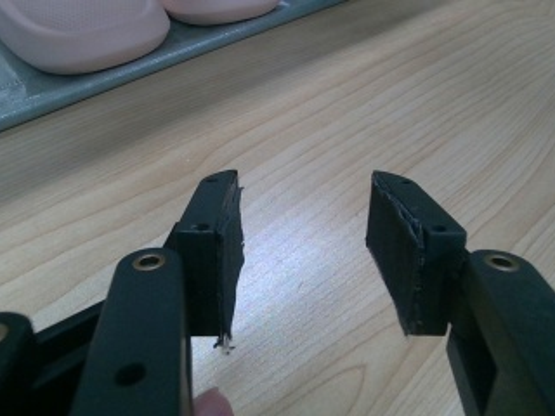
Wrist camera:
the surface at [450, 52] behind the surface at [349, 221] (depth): 9.2 centimetres
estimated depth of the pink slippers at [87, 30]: 19.6 centimetres
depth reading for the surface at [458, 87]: 26.0 centimetres
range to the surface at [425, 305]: 8.2 centimetres
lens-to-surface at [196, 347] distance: 14.9 centimetres
